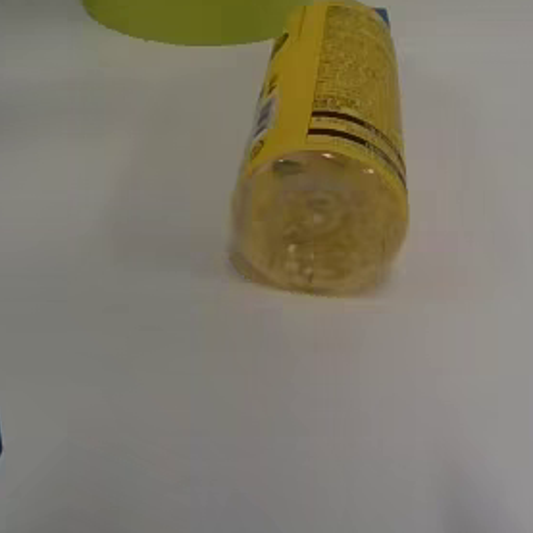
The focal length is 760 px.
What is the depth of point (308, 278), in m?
0.280
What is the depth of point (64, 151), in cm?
35.6
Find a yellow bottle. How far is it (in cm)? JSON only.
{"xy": [322, 154], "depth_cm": 24.8}
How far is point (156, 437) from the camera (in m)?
0.229
